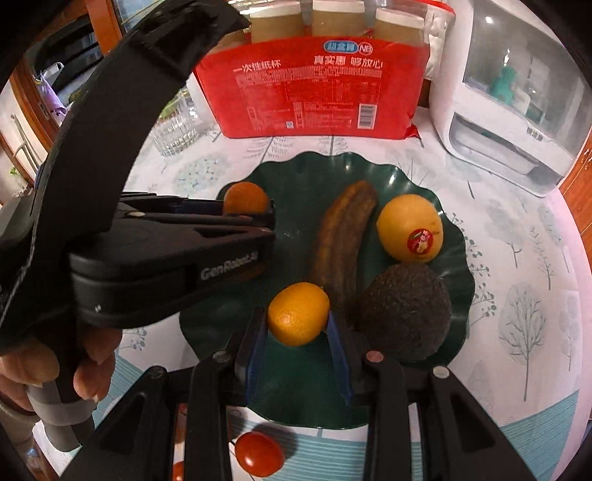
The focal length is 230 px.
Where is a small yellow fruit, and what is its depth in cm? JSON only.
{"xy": [299, 311], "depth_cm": 10.7}
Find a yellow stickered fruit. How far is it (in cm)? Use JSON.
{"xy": [410, 228], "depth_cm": 14.3}
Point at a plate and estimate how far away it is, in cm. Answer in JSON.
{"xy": [296, 389], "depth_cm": 13.3}
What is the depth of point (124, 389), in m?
0.143
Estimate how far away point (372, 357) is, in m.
0.076
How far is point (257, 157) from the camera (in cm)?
26.8
